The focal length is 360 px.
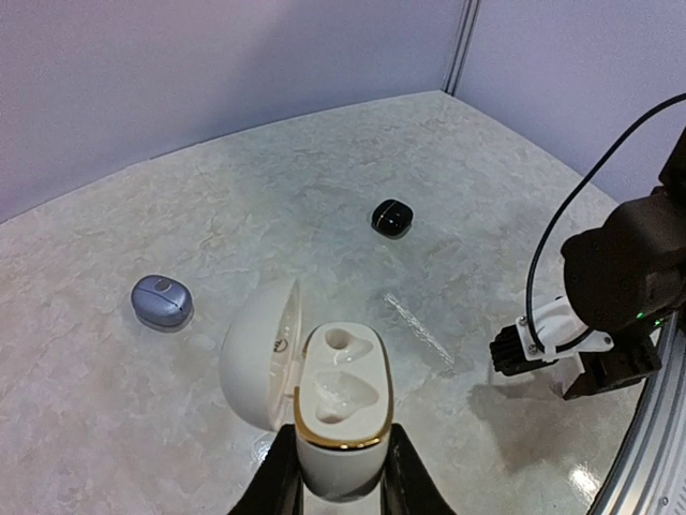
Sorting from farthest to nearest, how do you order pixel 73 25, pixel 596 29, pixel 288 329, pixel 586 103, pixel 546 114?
pixel 546 114, pixel 586 103, pixel 596 29, pixel 73 25, pixel 288 329

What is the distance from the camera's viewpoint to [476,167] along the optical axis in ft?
1.990

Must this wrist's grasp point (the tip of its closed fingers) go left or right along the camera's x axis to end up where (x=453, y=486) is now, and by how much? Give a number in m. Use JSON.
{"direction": "right", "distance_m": 0.094}

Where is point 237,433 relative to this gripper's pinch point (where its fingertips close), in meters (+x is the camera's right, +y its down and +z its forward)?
(-0.083, 0.094, 0.172)

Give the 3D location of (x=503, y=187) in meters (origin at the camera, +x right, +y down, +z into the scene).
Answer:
(0.279, -0.112, 0.575)

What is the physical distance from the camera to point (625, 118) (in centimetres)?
58.2

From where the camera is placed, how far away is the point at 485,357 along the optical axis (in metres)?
0.342

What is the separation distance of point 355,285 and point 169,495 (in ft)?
0.890

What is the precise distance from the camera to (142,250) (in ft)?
1.251

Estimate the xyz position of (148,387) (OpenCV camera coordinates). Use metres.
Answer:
(-0.168, 0.119, 0.276)

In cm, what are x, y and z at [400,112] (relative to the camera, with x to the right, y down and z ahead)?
(12.8, -29.8, 72.9)

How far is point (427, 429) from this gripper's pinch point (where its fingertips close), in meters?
0.231

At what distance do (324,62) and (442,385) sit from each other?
23.03 inches

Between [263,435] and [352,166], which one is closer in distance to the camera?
[263,435]

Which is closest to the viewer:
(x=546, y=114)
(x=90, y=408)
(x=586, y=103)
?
(x=90, y=408)

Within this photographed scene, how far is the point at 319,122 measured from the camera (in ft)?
2.107

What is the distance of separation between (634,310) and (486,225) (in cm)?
36.6

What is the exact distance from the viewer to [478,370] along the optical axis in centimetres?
33.2

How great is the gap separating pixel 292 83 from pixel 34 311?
21.47 inches

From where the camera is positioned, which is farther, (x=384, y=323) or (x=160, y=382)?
(x=384, y=323)

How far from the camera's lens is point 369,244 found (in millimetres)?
435

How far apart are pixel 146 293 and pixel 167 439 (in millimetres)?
138

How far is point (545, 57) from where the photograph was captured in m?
0.676

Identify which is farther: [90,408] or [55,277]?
[55,277]

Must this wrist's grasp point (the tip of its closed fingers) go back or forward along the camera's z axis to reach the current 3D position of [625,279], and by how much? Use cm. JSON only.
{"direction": "forward", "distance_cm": 5.1}

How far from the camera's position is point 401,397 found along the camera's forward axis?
30.6 centimetres

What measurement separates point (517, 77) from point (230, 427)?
0.922 m
